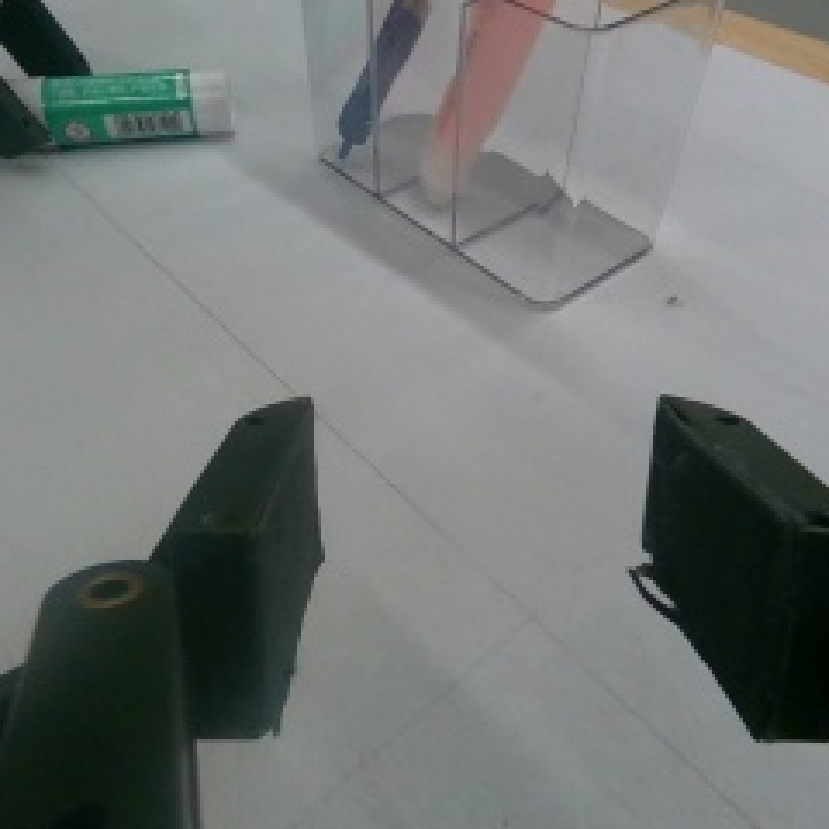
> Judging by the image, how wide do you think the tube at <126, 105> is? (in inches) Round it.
Approximately 1 in.
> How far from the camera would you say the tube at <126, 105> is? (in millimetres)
Approximately 291 mm.
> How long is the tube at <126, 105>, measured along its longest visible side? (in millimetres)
Approximately 72 mm.
